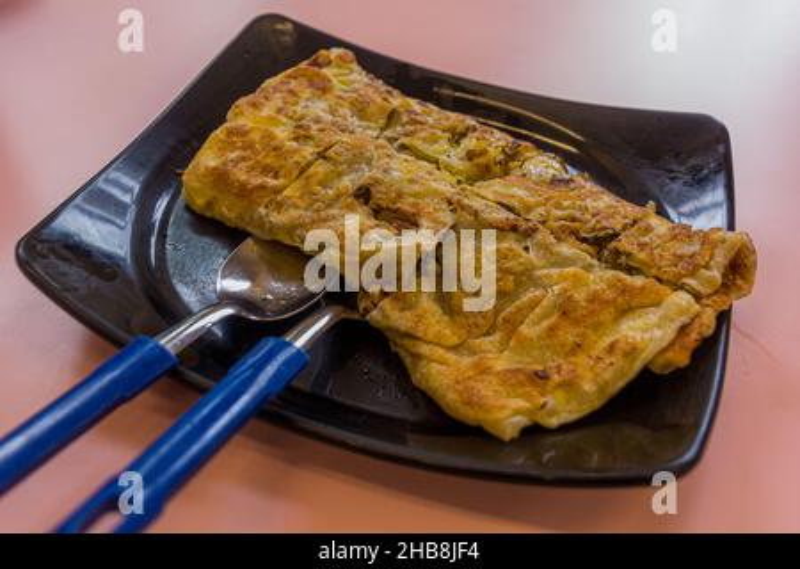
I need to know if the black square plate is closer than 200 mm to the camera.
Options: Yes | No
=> No
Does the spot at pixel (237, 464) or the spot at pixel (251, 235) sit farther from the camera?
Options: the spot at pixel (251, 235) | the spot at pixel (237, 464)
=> the spot at pixel (251, 235)
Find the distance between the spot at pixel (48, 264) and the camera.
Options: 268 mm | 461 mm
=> 461 mm
